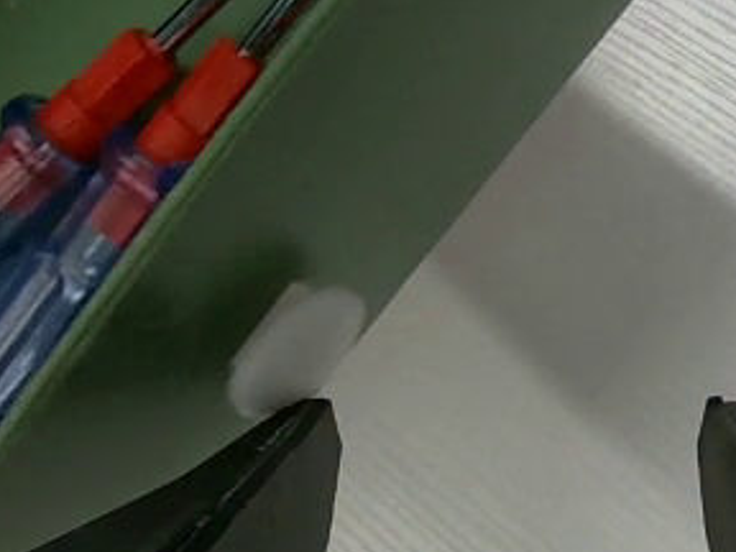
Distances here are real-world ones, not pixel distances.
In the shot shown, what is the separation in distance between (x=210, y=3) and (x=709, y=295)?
0.169 m

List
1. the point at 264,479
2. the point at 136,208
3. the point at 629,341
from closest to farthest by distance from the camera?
the point at 264,479, the point at 136,208, the point at 629,341

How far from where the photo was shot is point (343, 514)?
32.7 cm

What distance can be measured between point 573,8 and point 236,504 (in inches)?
3.65

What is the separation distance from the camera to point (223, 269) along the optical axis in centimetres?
13.1

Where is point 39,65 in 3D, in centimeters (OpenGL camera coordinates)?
(-6.2, 4.0, -20.3)

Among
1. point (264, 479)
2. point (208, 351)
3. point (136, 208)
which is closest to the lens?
point (264, 479)

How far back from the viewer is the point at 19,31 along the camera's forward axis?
20.5cm

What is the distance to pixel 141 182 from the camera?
17.9 cm

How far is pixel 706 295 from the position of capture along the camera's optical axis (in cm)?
28.3

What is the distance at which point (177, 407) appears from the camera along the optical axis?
0.468ft

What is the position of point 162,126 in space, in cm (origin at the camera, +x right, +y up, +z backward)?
(-3.4, 2.5, -17.7)

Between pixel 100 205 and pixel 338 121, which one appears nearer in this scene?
pixel 338 121

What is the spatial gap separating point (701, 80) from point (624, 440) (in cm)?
11.0

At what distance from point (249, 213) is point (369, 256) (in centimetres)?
3.4

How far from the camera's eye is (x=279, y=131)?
12.1cm

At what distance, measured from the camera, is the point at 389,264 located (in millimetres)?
163

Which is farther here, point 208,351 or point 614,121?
point 614,121

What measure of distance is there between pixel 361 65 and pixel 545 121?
196 millimetres

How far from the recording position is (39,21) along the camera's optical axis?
204mm

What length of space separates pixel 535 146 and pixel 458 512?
0.380 feet

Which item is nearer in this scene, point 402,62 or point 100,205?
point 402,62

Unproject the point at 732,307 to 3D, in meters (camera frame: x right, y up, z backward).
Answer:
(0.105, -0.009, -0.279)
